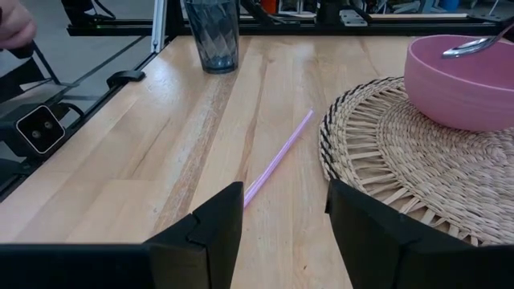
TCP lateral offset to the pink bowl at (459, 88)	right: 182 mm
sideways alignment to the long pink straw	left: 11 mm
jaw tips to the long pink straw forward along the approach axis	130 mm
the pink bowl distance from lens	247 mm
